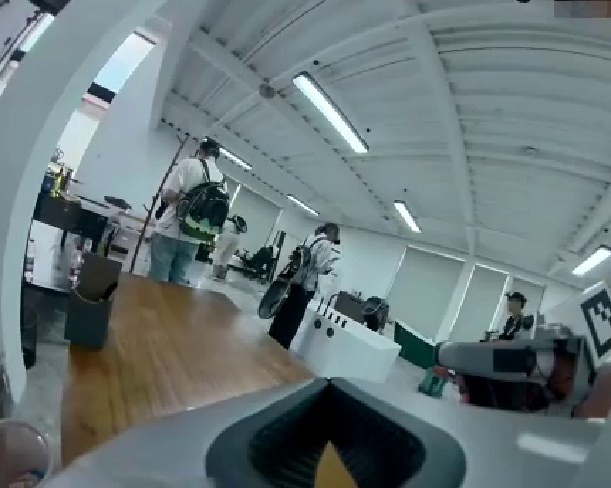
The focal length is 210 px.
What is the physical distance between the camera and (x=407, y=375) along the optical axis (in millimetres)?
2779

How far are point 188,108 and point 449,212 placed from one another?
4928 millimetres

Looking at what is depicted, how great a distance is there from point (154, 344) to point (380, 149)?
307.3cm

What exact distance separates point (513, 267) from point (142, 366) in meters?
5.455

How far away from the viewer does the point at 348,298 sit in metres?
4.724

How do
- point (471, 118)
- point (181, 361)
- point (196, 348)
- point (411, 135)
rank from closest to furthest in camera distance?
point (181, 361), point (196, 348), point (471, 118), point (411, 135)

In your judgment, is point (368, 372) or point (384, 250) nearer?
point (368, 372)

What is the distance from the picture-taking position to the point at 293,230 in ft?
16.630

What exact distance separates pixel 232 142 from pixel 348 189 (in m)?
2.493

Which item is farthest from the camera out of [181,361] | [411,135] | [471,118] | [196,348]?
[411,135]

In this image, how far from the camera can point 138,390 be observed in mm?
262

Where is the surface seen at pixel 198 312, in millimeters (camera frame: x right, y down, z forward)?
(-379, 234, 691)

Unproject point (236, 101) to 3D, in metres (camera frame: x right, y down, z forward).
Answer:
(-1.045, -2.158, 2.924)

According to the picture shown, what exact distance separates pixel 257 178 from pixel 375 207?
2.622m

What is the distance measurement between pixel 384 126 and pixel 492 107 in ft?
3.889

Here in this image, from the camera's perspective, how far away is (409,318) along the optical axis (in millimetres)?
4187

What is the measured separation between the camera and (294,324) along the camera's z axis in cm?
215.1

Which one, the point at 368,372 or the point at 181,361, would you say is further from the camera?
the point at 368,372

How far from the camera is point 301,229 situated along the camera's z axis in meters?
5.140

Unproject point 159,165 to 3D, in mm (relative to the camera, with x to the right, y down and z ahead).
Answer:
(-3293, -1839, 4342)

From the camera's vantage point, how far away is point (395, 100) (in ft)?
6.105

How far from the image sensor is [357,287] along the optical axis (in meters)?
4.834
